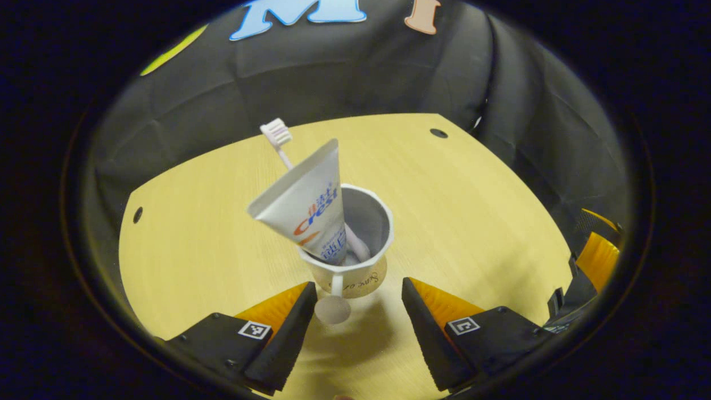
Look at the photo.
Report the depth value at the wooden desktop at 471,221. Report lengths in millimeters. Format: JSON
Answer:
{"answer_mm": 245}
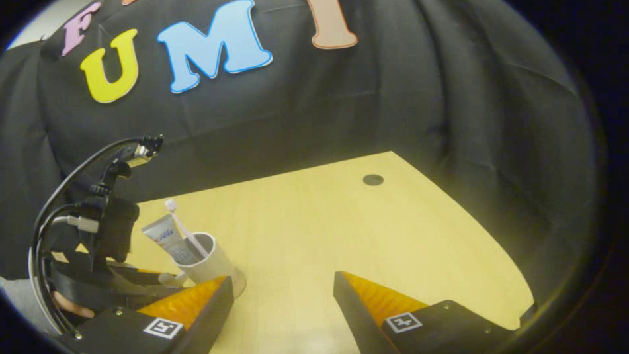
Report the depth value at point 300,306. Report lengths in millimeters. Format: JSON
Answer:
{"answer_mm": 254}
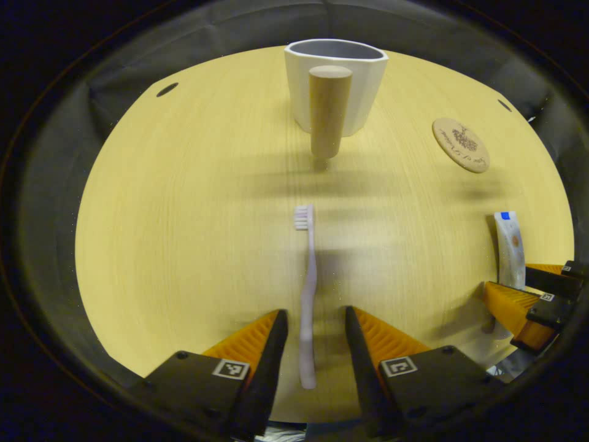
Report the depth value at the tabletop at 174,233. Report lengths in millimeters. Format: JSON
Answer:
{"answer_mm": 154}
